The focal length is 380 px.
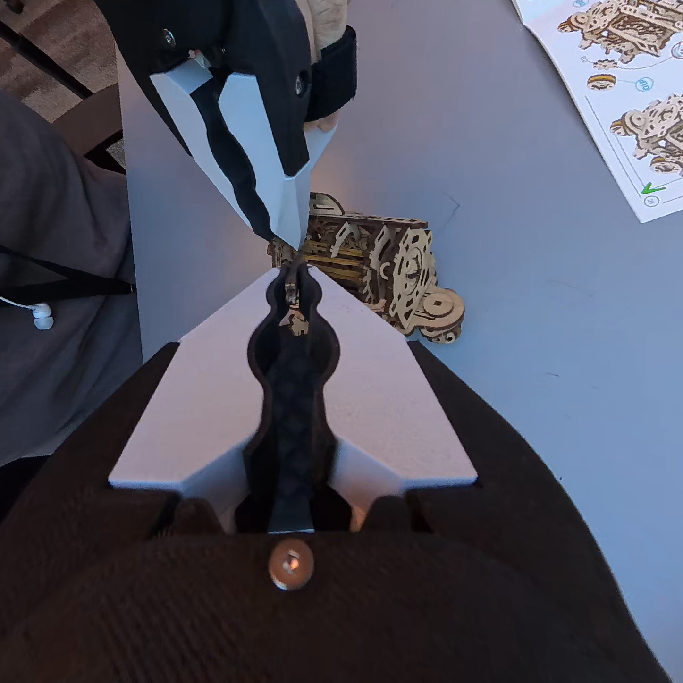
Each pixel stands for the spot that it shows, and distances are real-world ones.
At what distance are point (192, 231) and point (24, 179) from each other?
0.13 meters

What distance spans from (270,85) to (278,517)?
23.3 centimetres

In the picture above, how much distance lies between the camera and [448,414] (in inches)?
3.19

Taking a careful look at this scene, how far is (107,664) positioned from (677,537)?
0.833 feet

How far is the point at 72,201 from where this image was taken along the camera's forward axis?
30.4cm

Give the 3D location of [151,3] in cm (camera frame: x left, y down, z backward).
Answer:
(6.2, -11.0, -10.6)

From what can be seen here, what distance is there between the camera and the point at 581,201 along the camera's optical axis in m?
0.23

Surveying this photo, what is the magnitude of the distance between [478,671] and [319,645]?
0.02 metres

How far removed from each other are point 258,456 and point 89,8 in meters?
2.33

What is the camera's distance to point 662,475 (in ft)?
0.70

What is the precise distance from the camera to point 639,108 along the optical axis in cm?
22.4

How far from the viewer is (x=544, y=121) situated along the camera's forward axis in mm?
238

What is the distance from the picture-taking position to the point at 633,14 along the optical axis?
224 mm

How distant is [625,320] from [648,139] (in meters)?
0.10

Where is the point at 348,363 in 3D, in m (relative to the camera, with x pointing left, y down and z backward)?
(-0.001, 0.004, -0.090)

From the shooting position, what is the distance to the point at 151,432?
7.1 centimetres

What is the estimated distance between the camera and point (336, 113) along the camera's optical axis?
0.17m

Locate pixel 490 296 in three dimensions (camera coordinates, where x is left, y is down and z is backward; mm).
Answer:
(-87, -29, -240)
